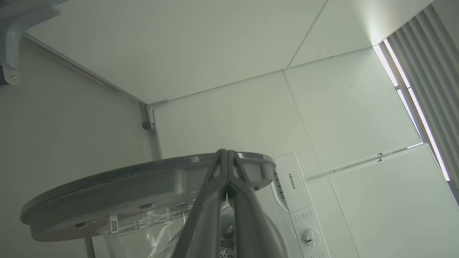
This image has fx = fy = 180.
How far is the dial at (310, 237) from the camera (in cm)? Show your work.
Actual span ≈ 5.7 cm
Edges: (302, 237), (320, 237)
Span in the image = 320 − 302 = 18 px
Distance = focal length × actual span ÷ span in the image = 180 × 5.7 ÷ 18 = 57.0 cm
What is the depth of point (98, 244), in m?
0.589
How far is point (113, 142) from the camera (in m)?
0.935
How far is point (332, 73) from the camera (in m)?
1.237
